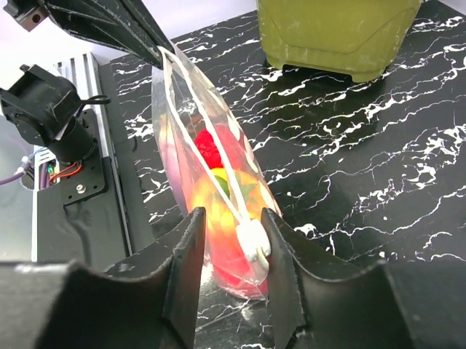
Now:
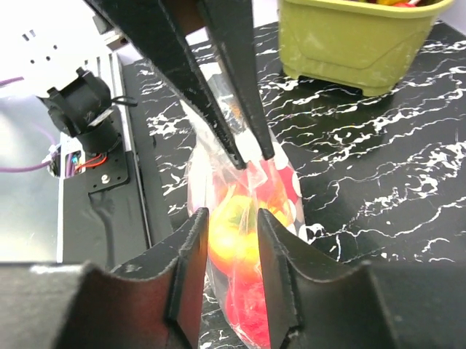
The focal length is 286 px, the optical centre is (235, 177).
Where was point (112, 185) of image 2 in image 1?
[88, 194]
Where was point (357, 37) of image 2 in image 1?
[341, 18]
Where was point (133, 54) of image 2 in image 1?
[107, 53]
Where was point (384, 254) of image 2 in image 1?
[382, 253]
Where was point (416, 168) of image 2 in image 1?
[413, 156]
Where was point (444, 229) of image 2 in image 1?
[445, 221]
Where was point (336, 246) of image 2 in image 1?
[329, 247]
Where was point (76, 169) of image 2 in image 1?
[51, 179]
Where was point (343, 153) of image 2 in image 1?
[333, 145]
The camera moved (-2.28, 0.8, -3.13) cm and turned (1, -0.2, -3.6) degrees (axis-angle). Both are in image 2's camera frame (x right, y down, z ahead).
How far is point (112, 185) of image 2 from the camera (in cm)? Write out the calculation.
Same point in image 1: (88, 194)
Lens distortion: small
With the camera's turn undone = (88, 194) rotated by (-1, 0.2, 3.6) degrees = (88, 190)
Disparity in x = 88 − 112 = -24 px
Pixels from centre = 88 − 235 = -147 px
Depth = (focal length × move right − pixels from centre × move ahead) ÷ disparity = (286 × (-2.28) − (-147) × (-3.13)) ÷ (-24) = (-652.08 − 460.11) ÷ (-24) = -1112.19 ÷ (-24) = 46.3 cm
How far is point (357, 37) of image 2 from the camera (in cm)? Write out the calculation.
Same point in image 1: (341, 18)
Lens distortion: small
With the camera's turn undone = (341, 18) rotated by (-1, 0.2, 3.6) degrees = (351, 31)
Disparity in x = 351 − 357 = -6 px, too small to triangulate
Depth by eye ≈ 44.1 cm
